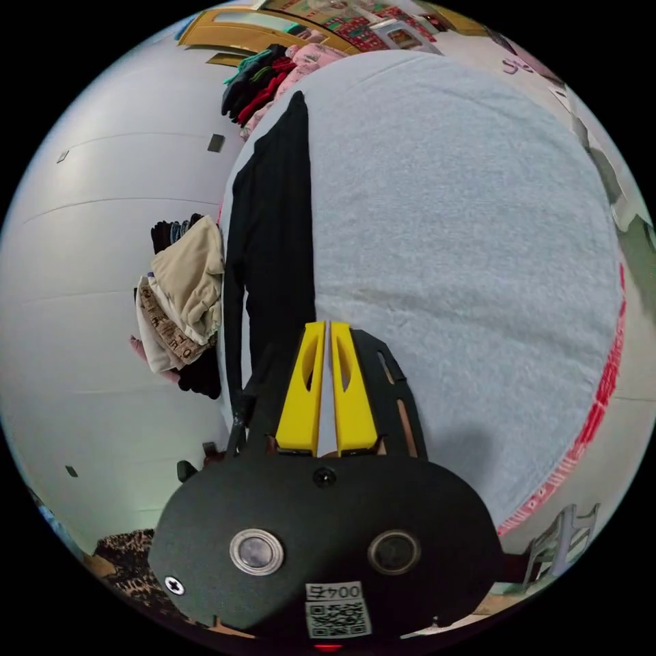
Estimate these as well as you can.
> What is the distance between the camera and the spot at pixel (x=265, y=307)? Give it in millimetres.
346
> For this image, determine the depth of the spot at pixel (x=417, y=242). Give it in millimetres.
137
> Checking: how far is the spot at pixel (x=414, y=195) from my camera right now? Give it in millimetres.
129
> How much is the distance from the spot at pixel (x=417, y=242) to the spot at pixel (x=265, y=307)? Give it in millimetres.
284
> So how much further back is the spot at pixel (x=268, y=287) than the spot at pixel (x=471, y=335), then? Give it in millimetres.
217
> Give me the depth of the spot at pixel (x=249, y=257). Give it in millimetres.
391
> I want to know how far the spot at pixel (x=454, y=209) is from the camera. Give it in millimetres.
108
